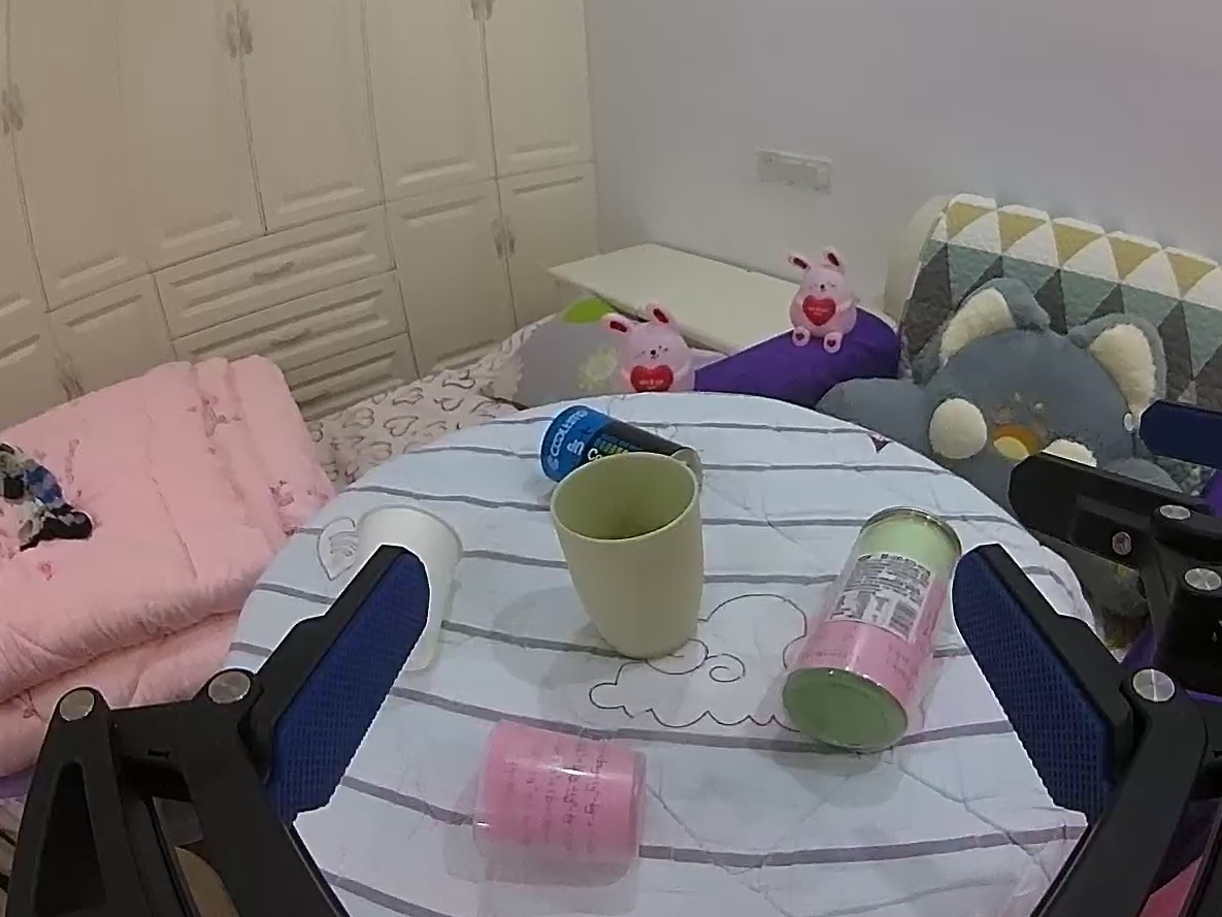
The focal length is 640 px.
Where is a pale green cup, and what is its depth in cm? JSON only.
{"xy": [623, 515], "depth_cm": 36.2}
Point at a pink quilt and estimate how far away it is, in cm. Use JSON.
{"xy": [193, 468], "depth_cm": 81.6}
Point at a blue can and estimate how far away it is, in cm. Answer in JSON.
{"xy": [583, 435], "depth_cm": 46.0}
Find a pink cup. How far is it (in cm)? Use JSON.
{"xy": [565, 798], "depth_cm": 21.0}
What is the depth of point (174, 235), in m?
1.38
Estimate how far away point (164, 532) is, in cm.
65.8
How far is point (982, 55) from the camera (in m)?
1.05
